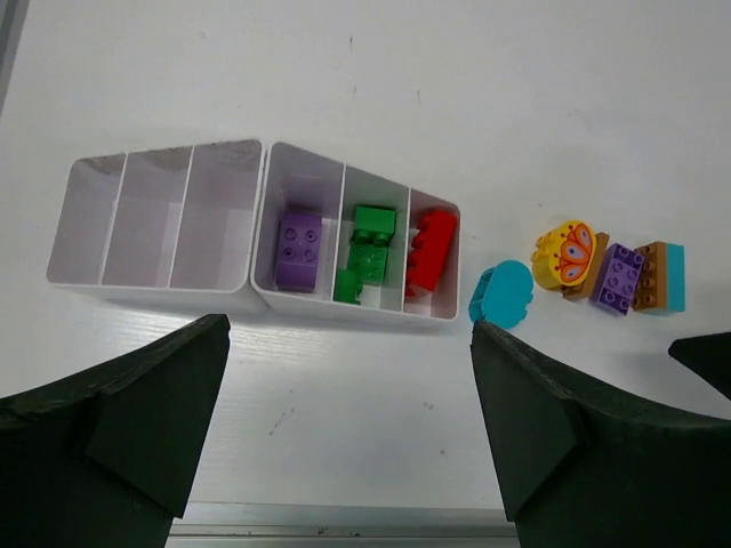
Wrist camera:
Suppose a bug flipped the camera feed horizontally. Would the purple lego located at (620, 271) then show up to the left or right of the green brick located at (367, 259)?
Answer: left
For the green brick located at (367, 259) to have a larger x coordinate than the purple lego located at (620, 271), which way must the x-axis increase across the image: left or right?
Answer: left
